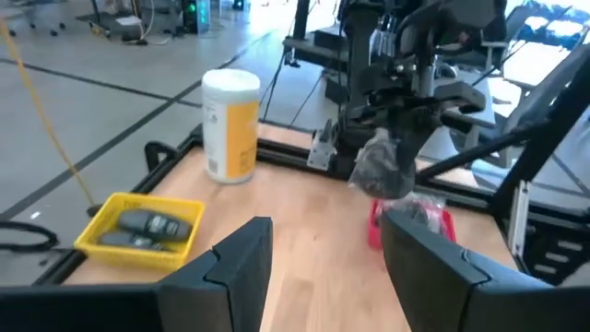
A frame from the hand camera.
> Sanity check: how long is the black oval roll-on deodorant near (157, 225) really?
11.2 cm, roughly.
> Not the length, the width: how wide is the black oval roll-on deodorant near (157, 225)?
I'd say 4.1 cm.
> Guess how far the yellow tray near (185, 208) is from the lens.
50.2 cm, roughly.
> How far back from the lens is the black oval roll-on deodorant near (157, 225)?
Approximately 47.5 cm.
